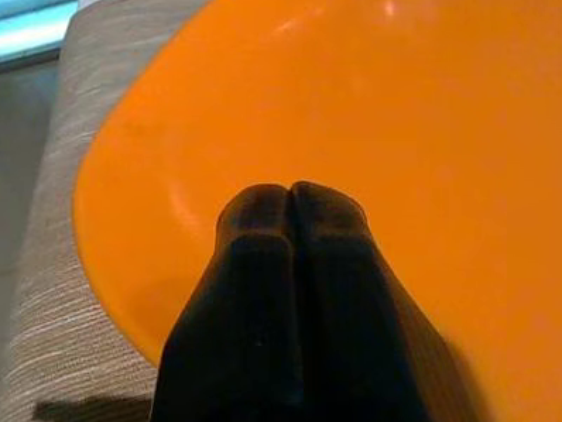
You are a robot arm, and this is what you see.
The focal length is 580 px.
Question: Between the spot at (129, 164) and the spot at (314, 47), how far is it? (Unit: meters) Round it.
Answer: Somewhere around 0.07 m.

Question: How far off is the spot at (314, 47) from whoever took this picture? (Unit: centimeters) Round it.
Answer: 19 cm, roughly.

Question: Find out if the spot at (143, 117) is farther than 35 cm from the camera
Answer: no

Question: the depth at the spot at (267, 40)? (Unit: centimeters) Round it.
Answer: I'd say 19 cm.

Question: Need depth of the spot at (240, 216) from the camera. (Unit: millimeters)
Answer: I'd estimate 92 mm.

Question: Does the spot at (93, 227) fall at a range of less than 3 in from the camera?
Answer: no

